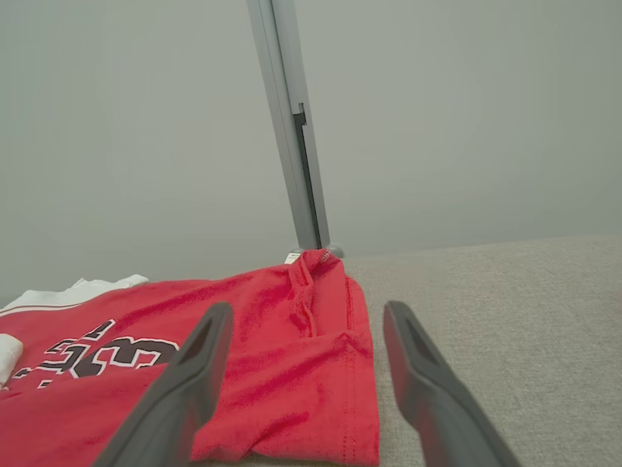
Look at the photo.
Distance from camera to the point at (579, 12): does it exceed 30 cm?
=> Yes
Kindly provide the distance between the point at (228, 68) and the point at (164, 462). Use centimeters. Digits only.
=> 66
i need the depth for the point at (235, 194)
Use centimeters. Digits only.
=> 71
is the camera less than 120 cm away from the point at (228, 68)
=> Yes
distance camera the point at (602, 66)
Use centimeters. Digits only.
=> 56
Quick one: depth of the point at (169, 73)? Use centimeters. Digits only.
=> 65
